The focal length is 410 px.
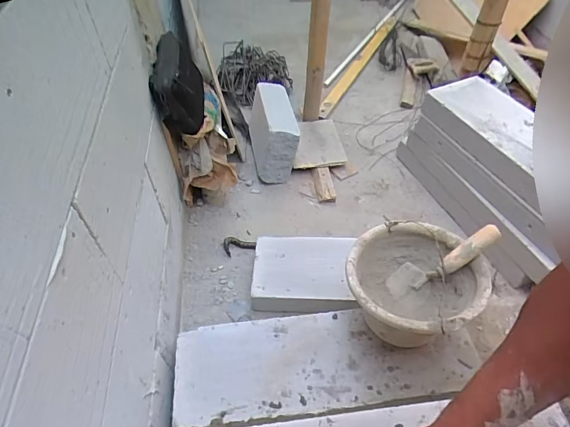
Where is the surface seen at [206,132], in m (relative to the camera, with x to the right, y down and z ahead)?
(-0.221, -0.227, 1.148)

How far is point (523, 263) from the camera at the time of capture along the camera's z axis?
3.484ft

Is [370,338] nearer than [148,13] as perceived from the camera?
Yes

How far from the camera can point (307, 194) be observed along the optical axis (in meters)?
1.435

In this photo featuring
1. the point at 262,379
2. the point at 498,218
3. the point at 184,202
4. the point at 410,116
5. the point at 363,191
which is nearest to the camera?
the point at 262,379

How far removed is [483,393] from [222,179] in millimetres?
1015

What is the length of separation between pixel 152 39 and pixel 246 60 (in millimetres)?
1007

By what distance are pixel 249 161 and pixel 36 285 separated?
116.2cm

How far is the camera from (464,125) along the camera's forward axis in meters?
1.181

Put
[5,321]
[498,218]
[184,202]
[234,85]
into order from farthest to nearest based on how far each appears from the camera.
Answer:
[234,85]
[184,202]
[498,218]
[5,321]

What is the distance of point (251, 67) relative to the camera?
6.686ft

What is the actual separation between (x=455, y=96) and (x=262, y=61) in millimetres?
1132

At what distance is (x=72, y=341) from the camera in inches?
19.22

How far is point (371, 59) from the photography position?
6.905 feet

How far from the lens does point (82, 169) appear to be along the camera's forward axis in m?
0.567

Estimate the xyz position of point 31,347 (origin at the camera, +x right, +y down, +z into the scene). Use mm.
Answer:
(-245, 129, 395)

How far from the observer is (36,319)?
412 millimetres

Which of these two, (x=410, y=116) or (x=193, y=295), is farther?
(x=410, y=116)

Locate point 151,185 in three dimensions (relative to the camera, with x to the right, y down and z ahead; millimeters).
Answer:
(-307, -63, 939)

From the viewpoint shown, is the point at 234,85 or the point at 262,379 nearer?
the point at 262,379

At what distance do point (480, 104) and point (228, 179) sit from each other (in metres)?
0.783

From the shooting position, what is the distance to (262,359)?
825 mm

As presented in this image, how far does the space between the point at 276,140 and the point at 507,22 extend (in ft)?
3.348
